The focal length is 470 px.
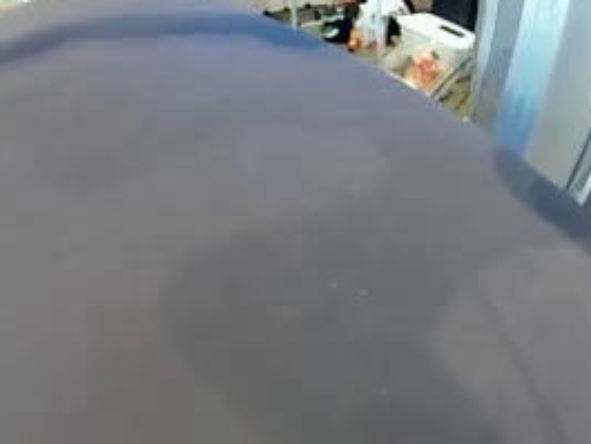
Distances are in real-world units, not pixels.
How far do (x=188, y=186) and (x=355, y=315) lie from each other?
182 mm

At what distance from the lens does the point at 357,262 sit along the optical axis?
346mm

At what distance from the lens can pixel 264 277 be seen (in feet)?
1.078

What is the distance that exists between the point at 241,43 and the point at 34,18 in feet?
1.573

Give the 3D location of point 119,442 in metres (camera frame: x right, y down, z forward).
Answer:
(-0.096, 0.124, 0.230)

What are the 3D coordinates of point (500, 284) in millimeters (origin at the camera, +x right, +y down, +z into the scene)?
(162, 43, 343)

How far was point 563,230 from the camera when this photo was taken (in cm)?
39.8

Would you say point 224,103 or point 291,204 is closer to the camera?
point 291,204

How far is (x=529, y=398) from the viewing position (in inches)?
10.75

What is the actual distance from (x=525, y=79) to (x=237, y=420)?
695 mm

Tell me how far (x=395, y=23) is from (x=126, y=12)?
211.2 cm

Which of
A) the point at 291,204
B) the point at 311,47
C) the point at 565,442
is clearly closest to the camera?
the point at 565,442

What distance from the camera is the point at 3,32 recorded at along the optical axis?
734mm

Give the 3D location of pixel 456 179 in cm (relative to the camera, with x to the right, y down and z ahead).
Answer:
(15.4, -4.3, 43.2)

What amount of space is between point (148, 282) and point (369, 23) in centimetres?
255.4

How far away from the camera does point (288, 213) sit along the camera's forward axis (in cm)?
38.0

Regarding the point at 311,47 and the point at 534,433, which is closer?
the point at 534,433

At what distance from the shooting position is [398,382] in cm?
27.6

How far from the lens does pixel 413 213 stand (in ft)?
1.285

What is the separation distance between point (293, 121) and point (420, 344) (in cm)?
27.1

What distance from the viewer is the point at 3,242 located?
0.335m

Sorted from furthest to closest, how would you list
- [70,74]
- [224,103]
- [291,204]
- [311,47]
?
[311,47] > [70,74] > [224,103] > [291,204]

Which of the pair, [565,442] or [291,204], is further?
[291,204]
